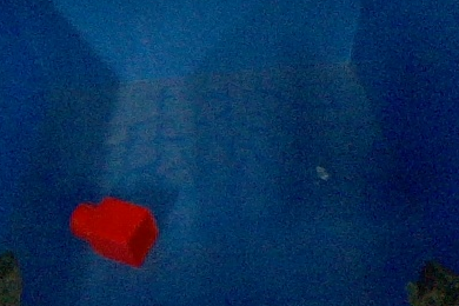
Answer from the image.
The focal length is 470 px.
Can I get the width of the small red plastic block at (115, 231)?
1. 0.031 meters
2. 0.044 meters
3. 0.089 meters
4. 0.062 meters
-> 2
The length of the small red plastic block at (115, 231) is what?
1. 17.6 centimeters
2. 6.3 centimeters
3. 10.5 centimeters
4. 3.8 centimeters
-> 2
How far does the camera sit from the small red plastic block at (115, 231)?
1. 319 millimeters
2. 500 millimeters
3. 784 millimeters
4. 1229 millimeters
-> 1
